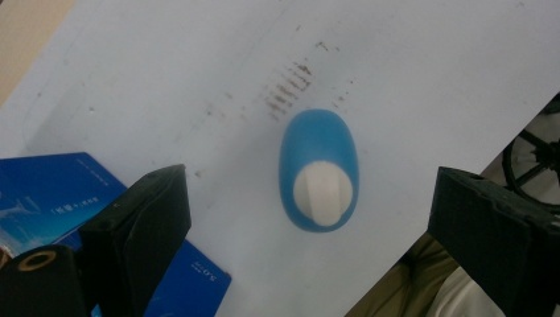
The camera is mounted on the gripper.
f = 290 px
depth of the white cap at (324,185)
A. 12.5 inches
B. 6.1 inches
B
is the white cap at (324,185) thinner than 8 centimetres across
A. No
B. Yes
B
